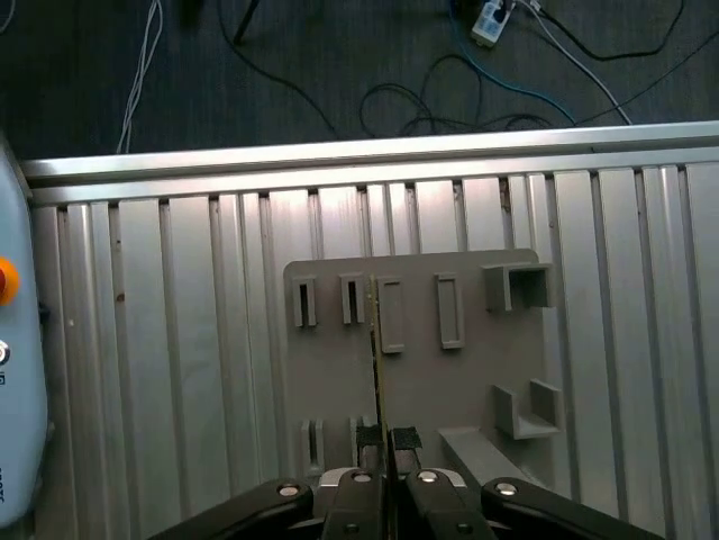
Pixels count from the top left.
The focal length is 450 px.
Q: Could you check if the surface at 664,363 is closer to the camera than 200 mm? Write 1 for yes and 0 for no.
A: 0
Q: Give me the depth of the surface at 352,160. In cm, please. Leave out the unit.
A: 36.6
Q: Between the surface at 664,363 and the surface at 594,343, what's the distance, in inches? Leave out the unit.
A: 2.5
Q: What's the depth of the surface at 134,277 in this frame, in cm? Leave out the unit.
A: 35.2
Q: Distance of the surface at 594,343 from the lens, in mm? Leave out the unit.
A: 372
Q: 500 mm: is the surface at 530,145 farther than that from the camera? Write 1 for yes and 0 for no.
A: 0
